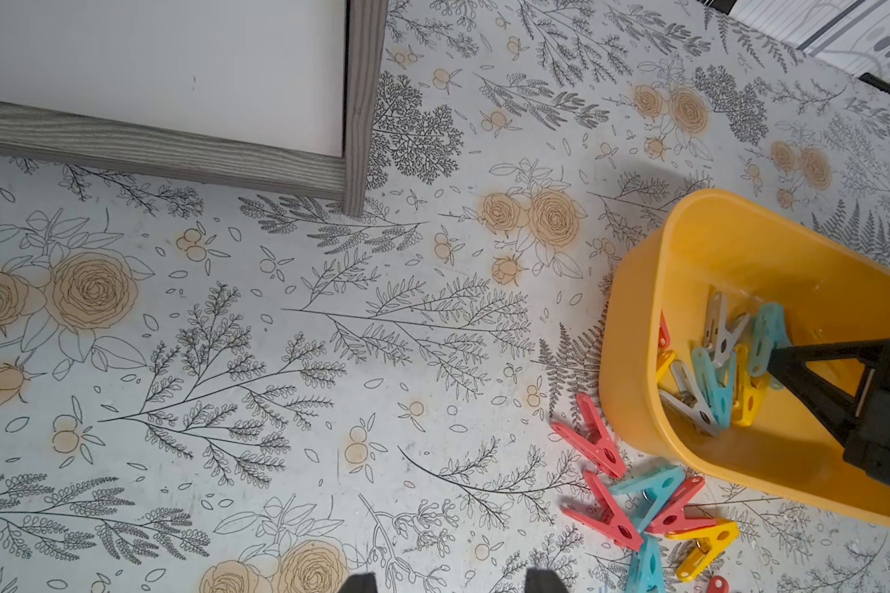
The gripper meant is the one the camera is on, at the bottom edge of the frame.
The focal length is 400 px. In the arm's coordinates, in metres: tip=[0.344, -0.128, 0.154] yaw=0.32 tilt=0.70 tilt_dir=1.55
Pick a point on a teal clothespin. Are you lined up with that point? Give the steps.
Teal clothespin: pixel (644, 577)
Going straight down, the gripper lands at: (375, 500)
Gap right in the picture ≈ 0.169 m
Gap up in the picture ≈ -0.050 m
Picture right, in the arm's axes = (cos(yaw), sin(yaw)) = (cos(0.32), sin(0.32)) = (0.949, 0.315)
Picture up, in the arm's axes = (-sin(yaw), cos(yaw)) = (-0.315, 0.949)
Move = gap right × picture right + gap up × picture up = 0.169 × (0.949, 0.315) + (-0.050) × (-0.315, 0.949) = (0.176, 0.006) m
New position = tip + move = (0.344, -0.128) + (0.176, 0.006) = (0.520, -0.122) m
Length of the move = √(0.176² + 0.006²) = 0.176 m
Lined up (within 0.02 m)? 0.176 ≥ 0.02, so no
